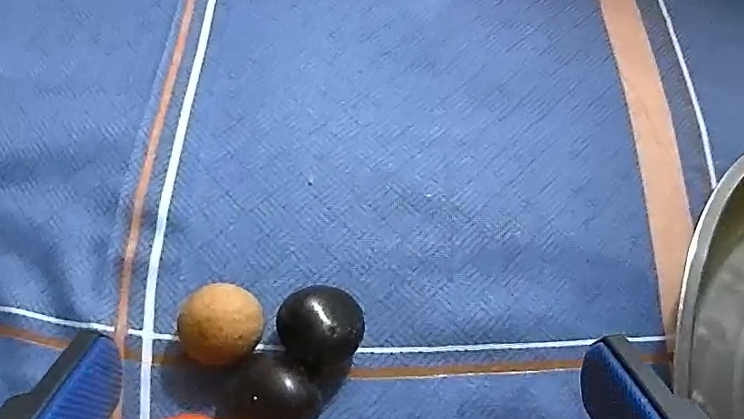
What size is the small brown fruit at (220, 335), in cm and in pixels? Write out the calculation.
Actual size ≈ 2.5 cm
Endpoints: (220, 282), (220, 365)
Size in pixels = 365 - 282 = 83 px
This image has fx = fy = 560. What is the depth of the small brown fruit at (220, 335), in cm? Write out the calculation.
Distance from the camera = focal length * actual size / size in pixels = 560 * 2.5 / 83 = 16.9 cm
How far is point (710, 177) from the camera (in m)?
0.220
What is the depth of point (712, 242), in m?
0.175
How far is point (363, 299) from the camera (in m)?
0.183
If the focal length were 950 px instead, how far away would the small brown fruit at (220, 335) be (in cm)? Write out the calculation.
Distance from the camera = focal length * actual size / size in pixels = 950 * 2.5 / 83 = 28.6 cm
